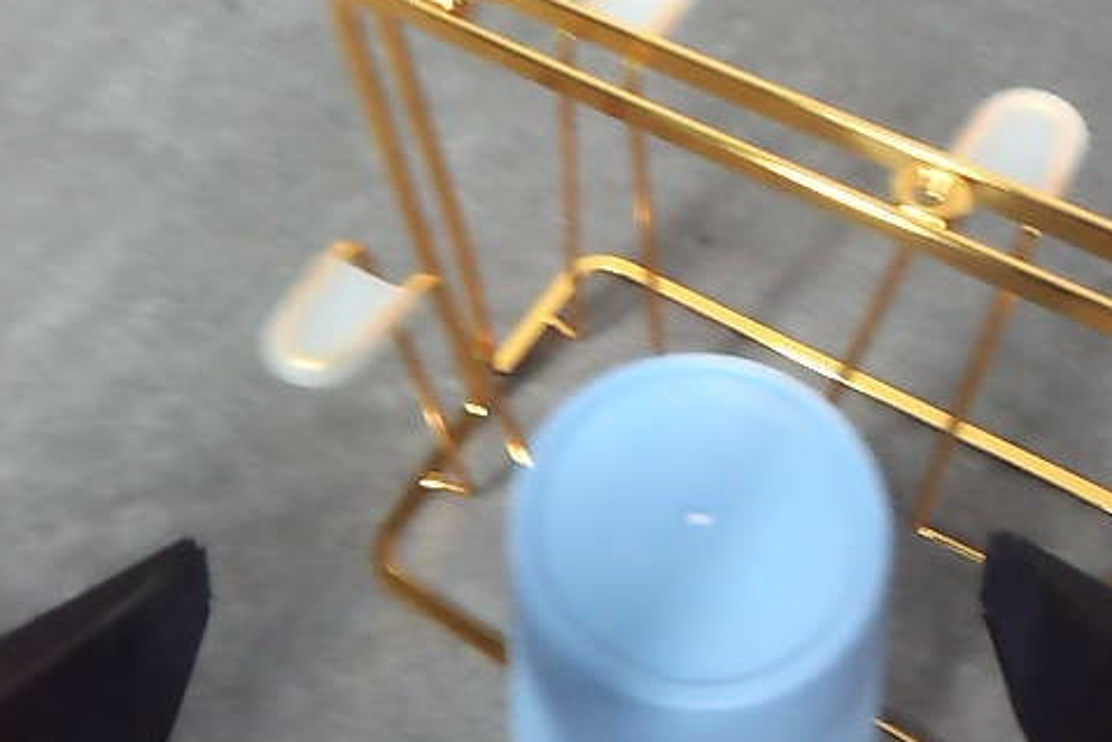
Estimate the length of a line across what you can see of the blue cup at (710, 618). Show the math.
True size ≈ 5.3 cm
Edges: (516, 618), (882, 618)
Size in the image = 882 − 516 = 366 px
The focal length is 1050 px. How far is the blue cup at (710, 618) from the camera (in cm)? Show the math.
Distance = focal length × true size ÷ size in the image = 1050 × 5.3 ÷ 366 = 15.2 cm
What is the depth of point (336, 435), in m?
0.334
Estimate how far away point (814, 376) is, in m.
0.329
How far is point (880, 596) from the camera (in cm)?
14.9
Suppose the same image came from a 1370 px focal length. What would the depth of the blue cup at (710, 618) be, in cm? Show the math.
Distance = focal length × true size ÷ size in the image = 1370 × 5.3 ÷ 366 = 19.8 cm
